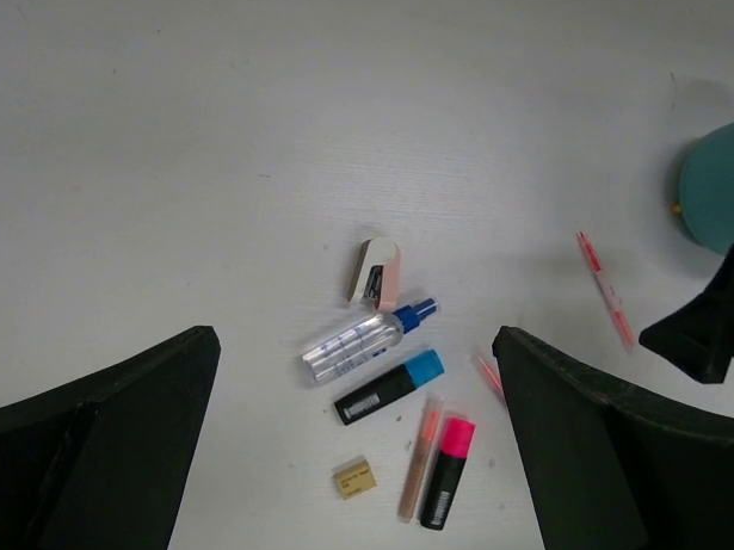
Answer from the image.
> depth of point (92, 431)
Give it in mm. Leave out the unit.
84
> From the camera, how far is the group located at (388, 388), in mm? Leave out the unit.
420
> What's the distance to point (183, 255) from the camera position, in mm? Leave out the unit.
397
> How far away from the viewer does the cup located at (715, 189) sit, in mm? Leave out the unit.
450
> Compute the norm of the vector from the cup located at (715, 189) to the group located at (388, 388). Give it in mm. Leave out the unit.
375
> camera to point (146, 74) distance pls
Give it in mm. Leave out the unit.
395
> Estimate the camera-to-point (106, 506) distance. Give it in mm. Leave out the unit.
89
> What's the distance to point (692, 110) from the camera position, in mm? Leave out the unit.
521
